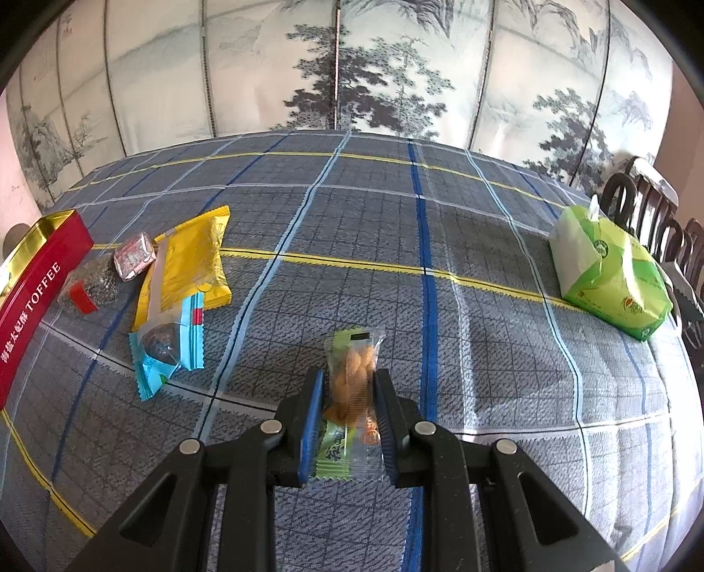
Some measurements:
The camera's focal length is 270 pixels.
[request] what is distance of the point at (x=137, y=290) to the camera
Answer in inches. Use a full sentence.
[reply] Looking through the camera, the point at (x=137, y=290) is about 6.2 inches away.
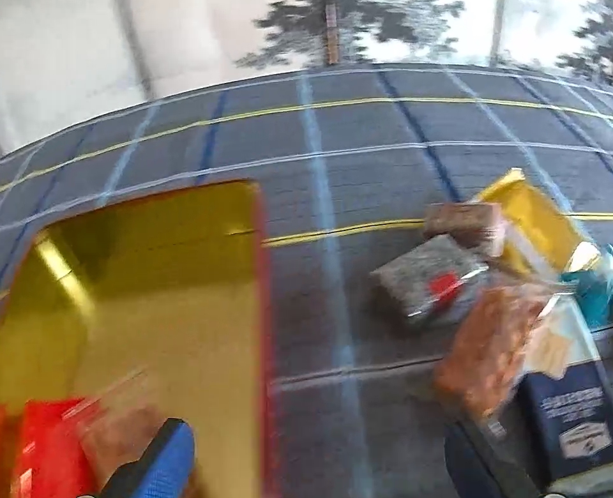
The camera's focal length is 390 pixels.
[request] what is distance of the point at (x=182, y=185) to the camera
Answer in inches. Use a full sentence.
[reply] Looking through the camera, the point at (x=182, y=185) is about 13.4 inches away.
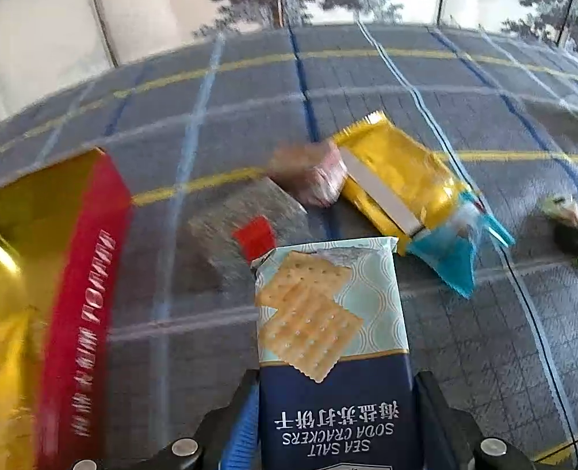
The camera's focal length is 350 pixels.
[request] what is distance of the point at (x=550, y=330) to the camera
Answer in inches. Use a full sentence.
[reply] Looking through the camera, the point at (x=550, y=330) is about 5.9 inches away.
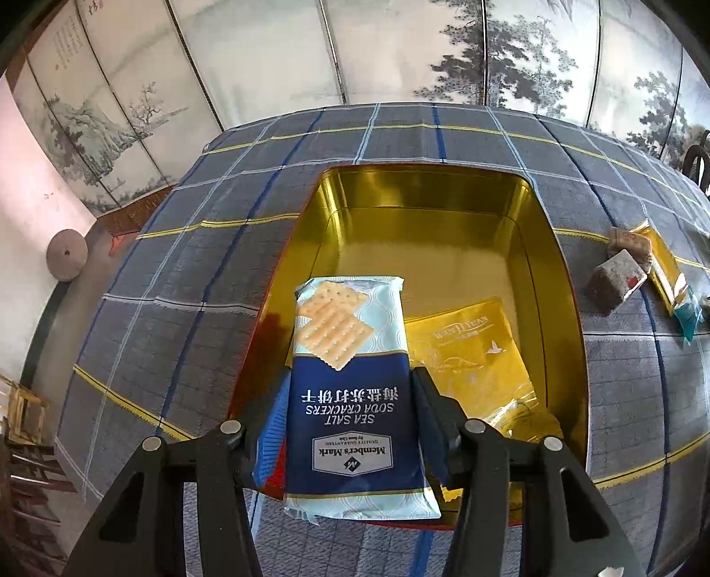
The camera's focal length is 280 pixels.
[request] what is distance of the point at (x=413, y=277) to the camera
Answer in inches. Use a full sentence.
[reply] Looking through the camera, the point at (x=413, y=277) is about 8.0 inches away.
